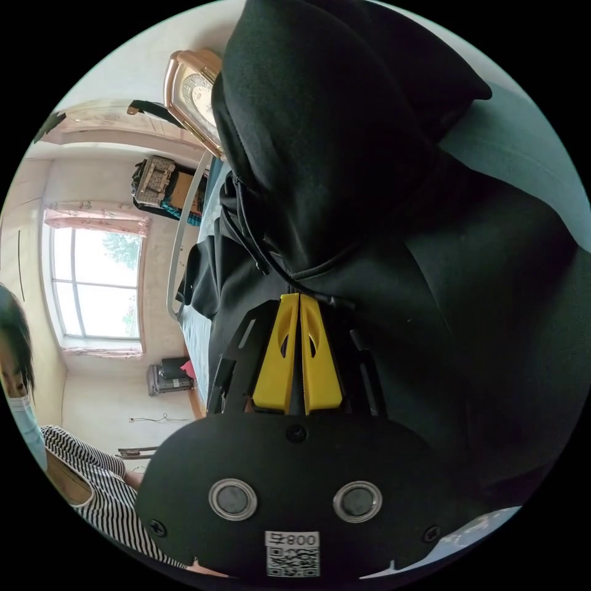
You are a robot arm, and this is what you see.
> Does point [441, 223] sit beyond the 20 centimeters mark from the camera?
no
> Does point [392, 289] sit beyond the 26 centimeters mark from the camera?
no
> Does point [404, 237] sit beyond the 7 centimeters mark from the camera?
yes
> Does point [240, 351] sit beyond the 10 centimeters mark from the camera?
no
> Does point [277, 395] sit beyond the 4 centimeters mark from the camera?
yes
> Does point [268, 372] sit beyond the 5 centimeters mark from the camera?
yes
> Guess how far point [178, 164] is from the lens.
110.6 centimeters
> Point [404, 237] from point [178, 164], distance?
203.1 centimeters
